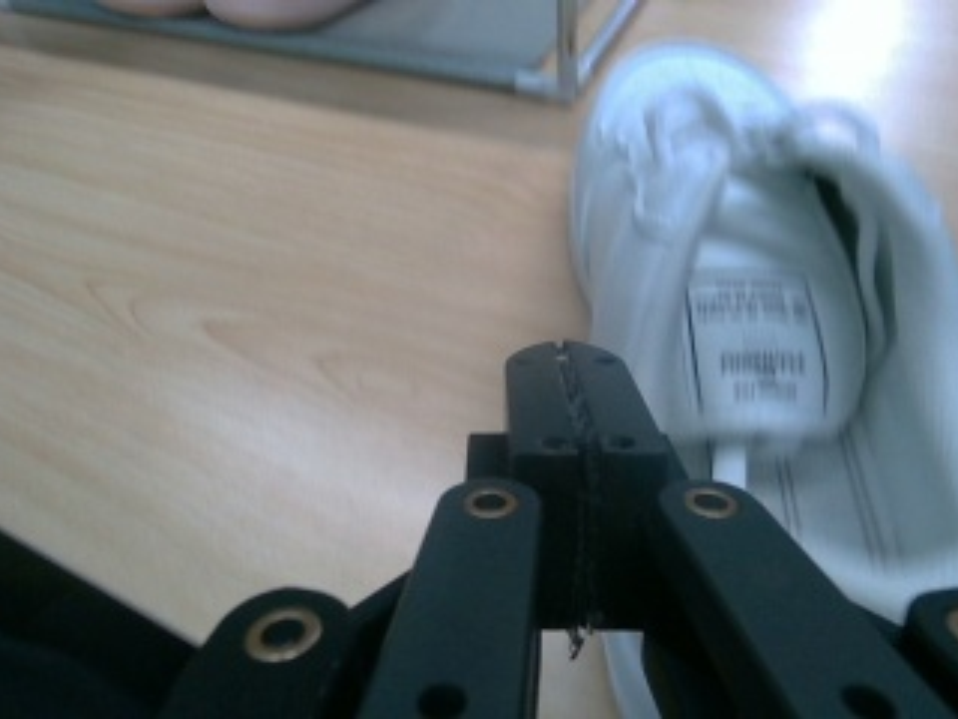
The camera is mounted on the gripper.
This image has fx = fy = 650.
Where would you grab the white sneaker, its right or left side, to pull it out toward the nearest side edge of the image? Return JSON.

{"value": "right"}

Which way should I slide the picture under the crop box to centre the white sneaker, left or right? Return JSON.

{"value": "left"}

